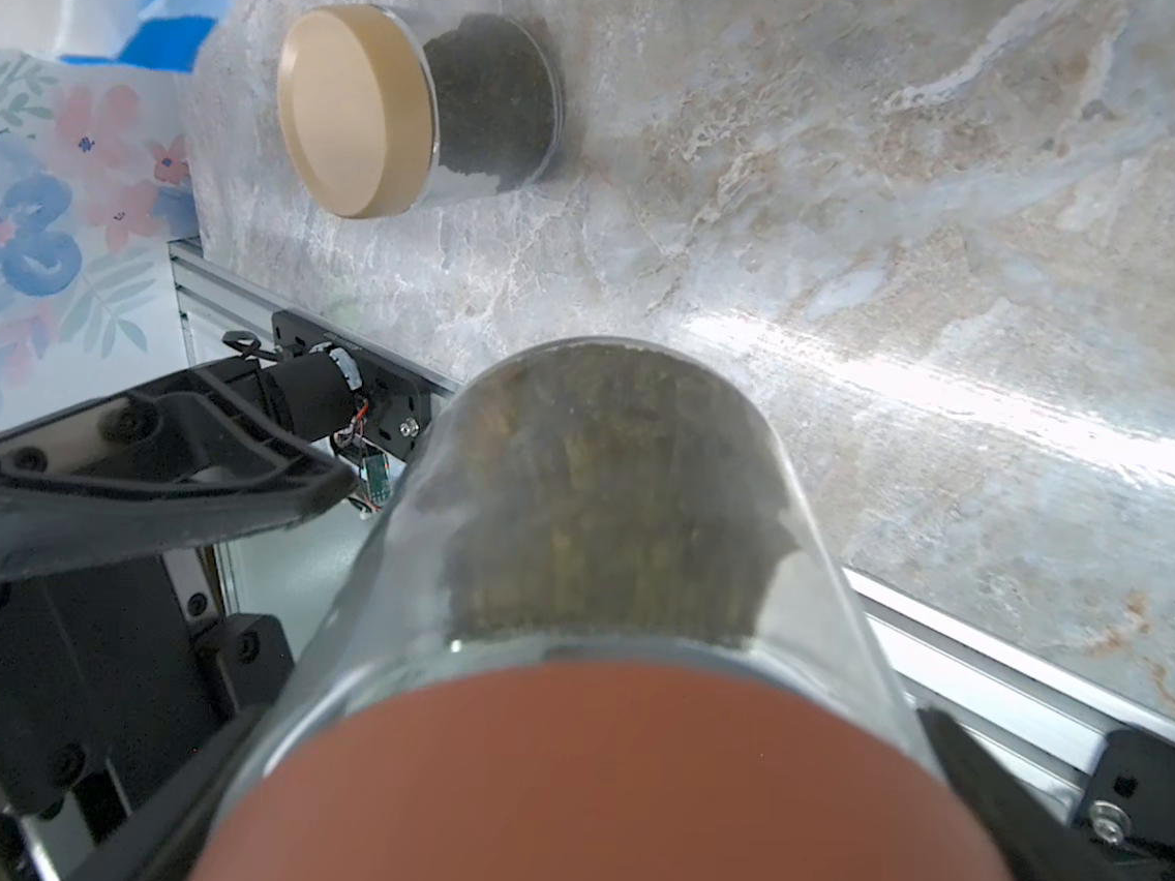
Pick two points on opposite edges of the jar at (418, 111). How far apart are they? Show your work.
Real size ≈ 13.0 cm
Edges: (279, 111), (562, 111)
Apparent size = 562 − 279 = 283 px
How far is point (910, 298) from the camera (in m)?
0.281
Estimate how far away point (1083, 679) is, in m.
0.279
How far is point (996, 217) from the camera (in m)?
0.254
